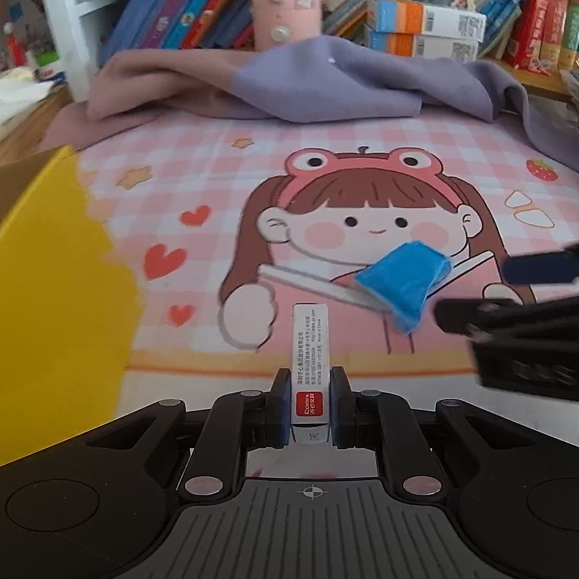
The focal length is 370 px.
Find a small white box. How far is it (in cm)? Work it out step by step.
Location: (309, 356)
Edges: (291, 374), (329, 373)
Apparent span = √((329 − 291)² + (374 − 373)²) = 38 px
Actual span ≈ 1.4 cm
Distance = focal length × actual span / apparent span = 370 × 1.4 / 38 = 13.6 cm
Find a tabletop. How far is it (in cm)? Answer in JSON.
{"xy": [413, 151], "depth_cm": 32.7}
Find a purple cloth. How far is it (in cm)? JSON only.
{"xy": [313, 87], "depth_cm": 32.8}
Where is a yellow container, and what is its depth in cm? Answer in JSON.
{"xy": [39, 291], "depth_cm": 12.1}
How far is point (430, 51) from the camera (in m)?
0.39
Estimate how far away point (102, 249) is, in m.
0.17
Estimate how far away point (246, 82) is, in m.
0.32
